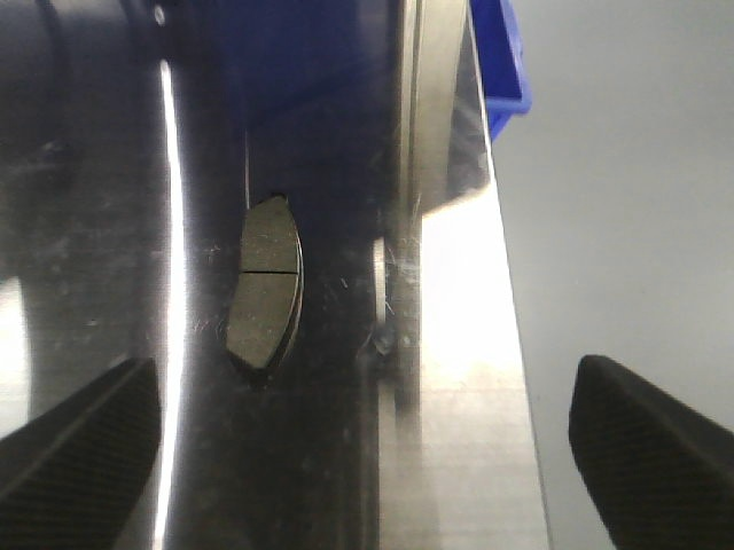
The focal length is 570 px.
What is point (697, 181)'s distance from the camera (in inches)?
46.61

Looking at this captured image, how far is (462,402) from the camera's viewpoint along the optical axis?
29.4 cm

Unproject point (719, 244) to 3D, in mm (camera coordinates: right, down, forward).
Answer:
(703, -22, 1137)

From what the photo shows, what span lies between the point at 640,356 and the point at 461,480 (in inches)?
32.76

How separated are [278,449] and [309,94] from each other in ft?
0.749

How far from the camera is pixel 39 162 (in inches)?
13.90

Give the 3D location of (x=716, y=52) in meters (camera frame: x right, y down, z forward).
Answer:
(0.811, -0.473, 1.323)

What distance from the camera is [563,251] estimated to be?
1083 mm

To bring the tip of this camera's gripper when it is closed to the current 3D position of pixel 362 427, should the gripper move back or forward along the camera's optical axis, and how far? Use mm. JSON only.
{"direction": "forward", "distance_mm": 167}

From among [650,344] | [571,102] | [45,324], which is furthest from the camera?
[571,102]

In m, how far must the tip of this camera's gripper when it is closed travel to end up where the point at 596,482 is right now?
0.048

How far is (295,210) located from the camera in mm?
343

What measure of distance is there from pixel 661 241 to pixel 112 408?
3.898 ft

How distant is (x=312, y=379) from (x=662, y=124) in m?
1.190

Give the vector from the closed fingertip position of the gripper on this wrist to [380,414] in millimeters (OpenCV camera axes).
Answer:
(7, 51, 171)

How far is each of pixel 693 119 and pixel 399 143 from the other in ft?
3.720

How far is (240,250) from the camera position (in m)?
0.329

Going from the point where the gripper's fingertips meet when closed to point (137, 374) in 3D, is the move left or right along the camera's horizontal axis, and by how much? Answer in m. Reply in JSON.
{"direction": "left", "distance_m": 0.043}

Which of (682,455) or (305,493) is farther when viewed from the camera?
(305,493)

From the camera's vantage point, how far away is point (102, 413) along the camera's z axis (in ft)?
0.315

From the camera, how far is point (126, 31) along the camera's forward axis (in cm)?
40.6

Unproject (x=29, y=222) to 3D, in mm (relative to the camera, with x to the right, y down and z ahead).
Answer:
(-196, -19, 334)

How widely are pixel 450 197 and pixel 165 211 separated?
171mm

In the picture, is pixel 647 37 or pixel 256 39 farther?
pixel 647 37

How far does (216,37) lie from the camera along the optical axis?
405 millimetres

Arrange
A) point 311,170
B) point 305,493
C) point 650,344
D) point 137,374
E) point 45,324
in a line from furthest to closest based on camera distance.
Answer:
1. point 650,344
2. point 311,170
3. point 45,324
4. point 305,493
5. point 137,374

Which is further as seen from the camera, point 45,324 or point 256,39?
point 256,39
